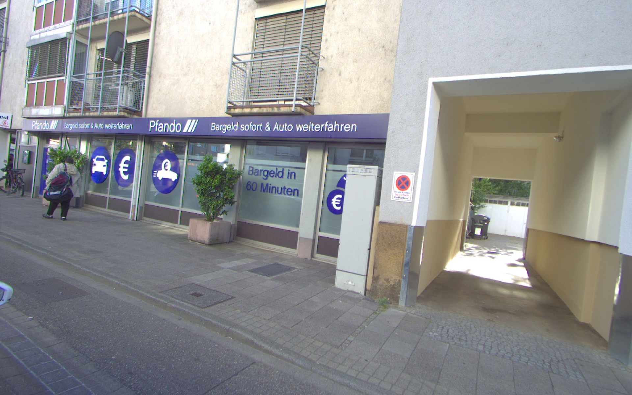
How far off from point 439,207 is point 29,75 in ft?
49.6

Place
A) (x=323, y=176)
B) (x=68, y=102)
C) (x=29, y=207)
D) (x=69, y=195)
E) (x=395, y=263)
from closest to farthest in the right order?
(x=395, y=263) < (x=323, y=176) < (x=69, y=195) < (x=29, y=207) < (x=68, y=102)

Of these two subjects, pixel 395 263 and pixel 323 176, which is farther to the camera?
pixel 323 176

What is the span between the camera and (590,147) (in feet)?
17.7

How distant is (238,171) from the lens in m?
7.77

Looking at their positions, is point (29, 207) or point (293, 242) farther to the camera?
point (29, 207)

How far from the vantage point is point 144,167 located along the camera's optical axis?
9.63 metres

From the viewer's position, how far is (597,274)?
4.90 m

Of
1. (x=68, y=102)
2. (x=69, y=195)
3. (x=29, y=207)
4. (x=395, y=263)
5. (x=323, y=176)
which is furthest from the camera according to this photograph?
(x=68, y=102)

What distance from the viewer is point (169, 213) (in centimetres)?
916

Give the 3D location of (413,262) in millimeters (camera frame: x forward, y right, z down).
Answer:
(4490, 1330, 743)

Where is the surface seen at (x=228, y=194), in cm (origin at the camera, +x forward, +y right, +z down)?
(720, -198, -25)

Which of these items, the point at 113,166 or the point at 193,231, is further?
the point at 113,166

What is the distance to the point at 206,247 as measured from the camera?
7.10 metres

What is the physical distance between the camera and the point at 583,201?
17.8 feet

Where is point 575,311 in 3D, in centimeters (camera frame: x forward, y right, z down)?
(532, 424, 166)

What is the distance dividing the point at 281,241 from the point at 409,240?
11.6 feet

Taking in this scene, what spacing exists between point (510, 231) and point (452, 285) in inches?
915

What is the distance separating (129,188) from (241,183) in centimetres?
446

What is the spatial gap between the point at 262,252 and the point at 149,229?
3492mm

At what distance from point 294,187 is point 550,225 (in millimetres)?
6401

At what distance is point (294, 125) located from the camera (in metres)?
6.63

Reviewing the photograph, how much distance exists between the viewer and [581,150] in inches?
233
